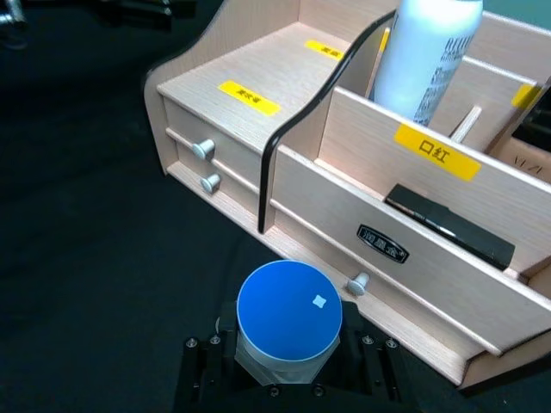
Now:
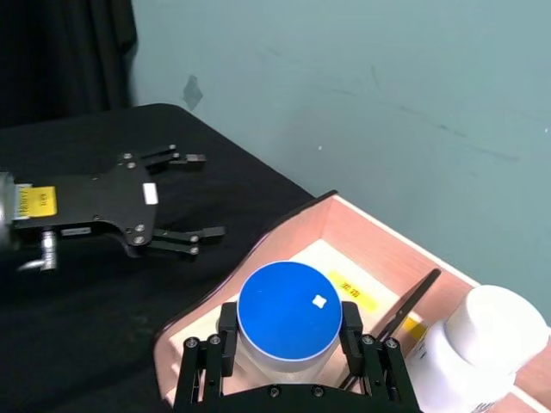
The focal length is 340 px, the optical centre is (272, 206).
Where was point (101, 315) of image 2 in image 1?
[93, 125]
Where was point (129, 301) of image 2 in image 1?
[119, 114]
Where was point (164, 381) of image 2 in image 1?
[161, 150]
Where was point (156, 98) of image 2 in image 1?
out of view
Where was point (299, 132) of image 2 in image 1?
out of view
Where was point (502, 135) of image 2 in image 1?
out of view
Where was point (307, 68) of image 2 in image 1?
out of view
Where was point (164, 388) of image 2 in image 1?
[163, 159]
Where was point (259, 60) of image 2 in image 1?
out of view
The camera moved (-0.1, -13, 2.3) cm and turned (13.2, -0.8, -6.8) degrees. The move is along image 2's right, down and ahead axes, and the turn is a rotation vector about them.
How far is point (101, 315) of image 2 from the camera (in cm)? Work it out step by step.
Match in image 1: (93, 125)
Lens distortion: small
With the camera's turn undone = (93, 125) rotated by (-13.2, 0.8, 6.8) degrees = (111, 186)
Parallax in y = 186 − 315 = -129 px
Pixels from centre = 186 − 206 = -20 px
Depth = (focal length × move down − pixels from centre × move ahead) ÷ parallax = (340 × (-13) − (-20) × 2.3) ÷ (-129) = (-4420 − (-46)) ÷ (-129) = -4374 ÷ (-129) = 33.9 cm
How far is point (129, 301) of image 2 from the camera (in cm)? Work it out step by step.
Match in image 1: (119, 114)
Lens distortion: small
With the camera's turn undone = (119, 114) rotated by (-13.2, 0.8, 6.8) degrees = (137, 178)
Parallax in y = 178 − 301 = -123 px
Pixels from centre = 178 − 206 = -28 px
Depth = (focal length × move down − pixels from centre × move ahead) ÷ parallax = (340 × (-13) − (-28) × 2.3) ÷ (-123) = (-4420 − (-64.4)) ÷ (-123) = -4355.6 ÷ (-123) = 35.4 cm
